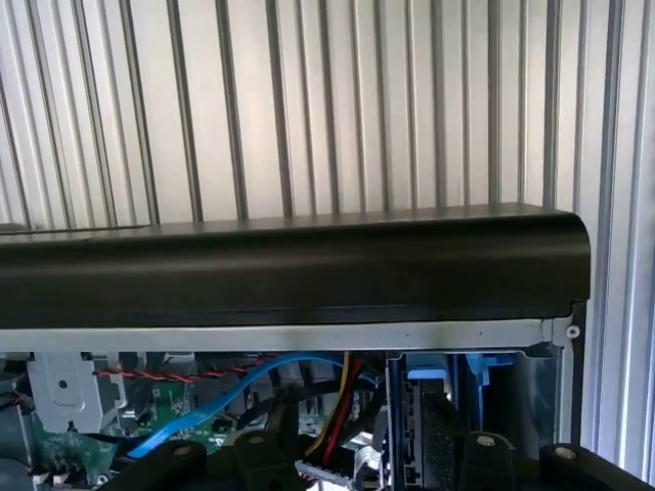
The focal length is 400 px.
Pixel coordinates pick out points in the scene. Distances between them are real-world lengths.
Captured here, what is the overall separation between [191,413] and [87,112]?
274 millimetres

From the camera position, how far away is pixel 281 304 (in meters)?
0.163

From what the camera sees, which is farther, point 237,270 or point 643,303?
point 643,303

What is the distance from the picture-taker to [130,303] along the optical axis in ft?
0.566

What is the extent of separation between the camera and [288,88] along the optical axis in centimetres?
31.5

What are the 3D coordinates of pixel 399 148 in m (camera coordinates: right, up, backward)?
(0.057, 0.079, -0.314)

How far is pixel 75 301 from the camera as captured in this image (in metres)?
0.176

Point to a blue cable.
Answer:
[220, 404]

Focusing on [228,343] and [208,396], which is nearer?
[228,343]

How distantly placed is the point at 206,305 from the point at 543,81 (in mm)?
286

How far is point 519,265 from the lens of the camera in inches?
5.88

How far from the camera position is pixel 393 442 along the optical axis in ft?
0.630

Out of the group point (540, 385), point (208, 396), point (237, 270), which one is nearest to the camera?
point (237, 270)

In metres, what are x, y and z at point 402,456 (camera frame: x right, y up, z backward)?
(0.036, -0.099, -0.192)

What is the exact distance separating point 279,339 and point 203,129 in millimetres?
227

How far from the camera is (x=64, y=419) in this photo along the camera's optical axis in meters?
0.270

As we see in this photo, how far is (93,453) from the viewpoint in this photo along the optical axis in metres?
0.374

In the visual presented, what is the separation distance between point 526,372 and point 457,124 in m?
0.190
